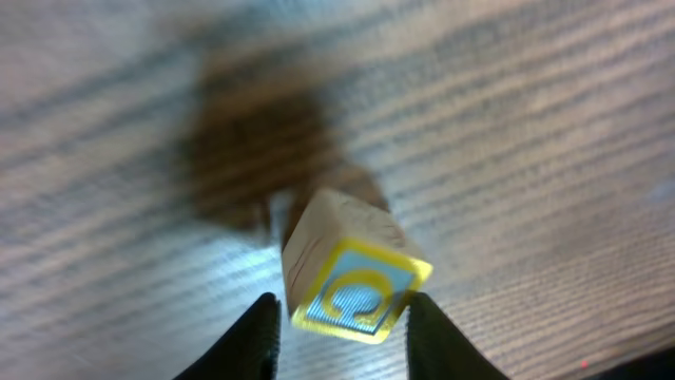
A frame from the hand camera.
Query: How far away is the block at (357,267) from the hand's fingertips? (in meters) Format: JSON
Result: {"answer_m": 0.018}
